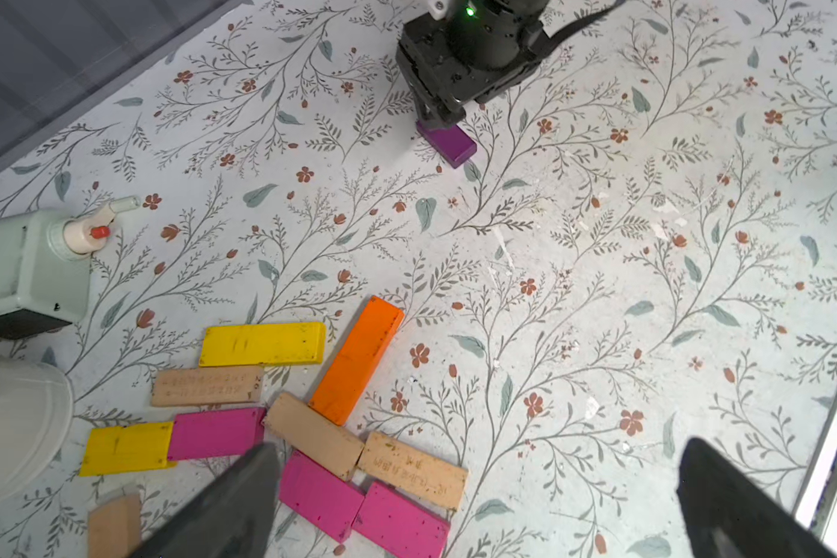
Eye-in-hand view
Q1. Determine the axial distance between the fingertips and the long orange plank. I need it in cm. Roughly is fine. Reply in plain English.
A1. Looks like 17 cm.

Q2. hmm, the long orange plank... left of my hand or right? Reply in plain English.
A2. Left, no doubt.

